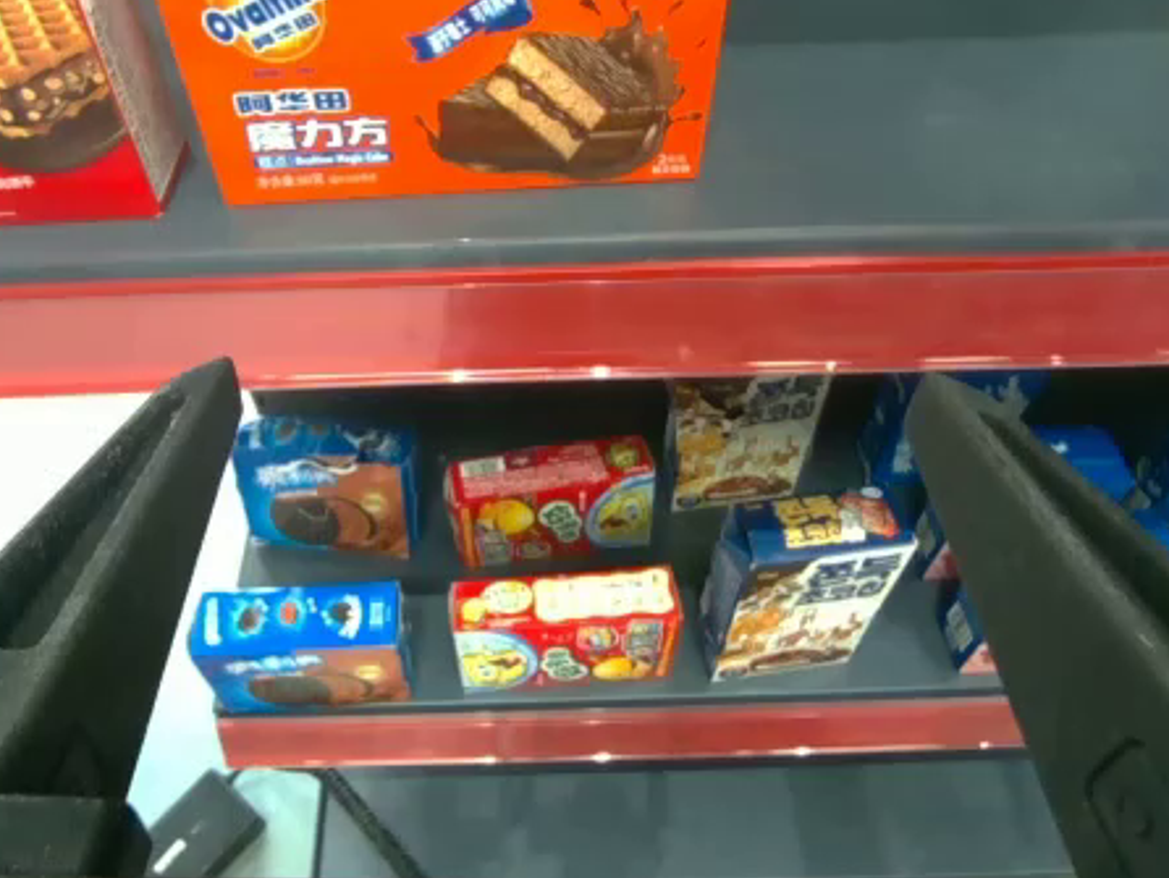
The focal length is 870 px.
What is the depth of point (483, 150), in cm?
28.7
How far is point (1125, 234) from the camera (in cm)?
29.2
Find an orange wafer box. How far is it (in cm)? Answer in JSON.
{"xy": [454, 82], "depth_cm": 26.7}
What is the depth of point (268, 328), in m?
0.28
